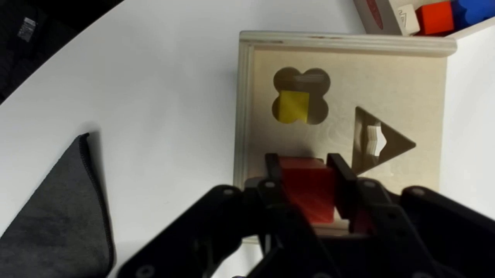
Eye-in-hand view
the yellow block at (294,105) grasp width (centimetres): 2.1
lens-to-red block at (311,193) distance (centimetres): 14.4
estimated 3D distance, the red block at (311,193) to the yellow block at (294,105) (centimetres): 6.7
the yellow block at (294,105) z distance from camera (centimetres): 18.8
